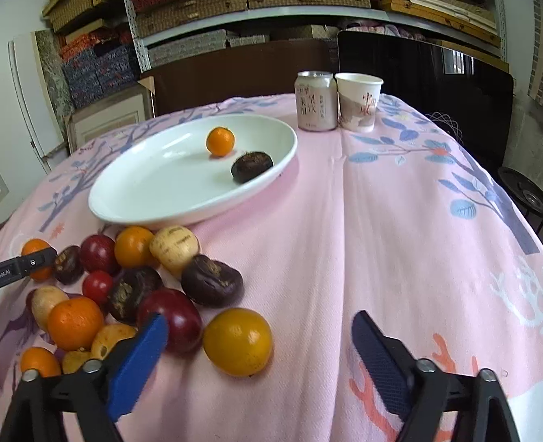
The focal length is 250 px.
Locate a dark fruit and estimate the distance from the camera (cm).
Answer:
(252,167), 23.9 cm

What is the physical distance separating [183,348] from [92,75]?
1627 millimetres

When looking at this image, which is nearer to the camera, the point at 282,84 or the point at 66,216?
the point at 66,216

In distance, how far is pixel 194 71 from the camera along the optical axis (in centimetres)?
97.5

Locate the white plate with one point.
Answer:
(104, 208)

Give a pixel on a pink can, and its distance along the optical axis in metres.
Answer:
(316, 101), 0.332 metres

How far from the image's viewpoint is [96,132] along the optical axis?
107.6 centimetres

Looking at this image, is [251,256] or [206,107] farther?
[206,107]

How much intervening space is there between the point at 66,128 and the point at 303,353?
170.4 cm

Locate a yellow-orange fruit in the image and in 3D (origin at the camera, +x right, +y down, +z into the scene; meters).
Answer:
(236,342), at (-0.016, 0.058, 0.109)

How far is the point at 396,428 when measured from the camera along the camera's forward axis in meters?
0.082

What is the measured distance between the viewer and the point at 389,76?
205.6 cm

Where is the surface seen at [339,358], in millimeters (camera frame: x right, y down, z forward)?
(39, 75, 120)

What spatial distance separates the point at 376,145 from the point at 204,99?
989mm

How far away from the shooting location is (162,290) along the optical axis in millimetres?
133

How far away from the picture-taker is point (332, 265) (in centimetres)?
17.2

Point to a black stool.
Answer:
(527,195)

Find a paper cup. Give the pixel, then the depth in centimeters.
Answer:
(359, 101), 31.4 centimeters

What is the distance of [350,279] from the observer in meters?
0.160

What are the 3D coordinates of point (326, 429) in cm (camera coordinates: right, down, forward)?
(2.9, 10.2, 9.0)

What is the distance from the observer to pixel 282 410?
0.102m

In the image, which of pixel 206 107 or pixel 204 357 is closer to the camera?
pixel 204 357

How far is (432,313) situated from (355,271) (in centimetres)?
6.2
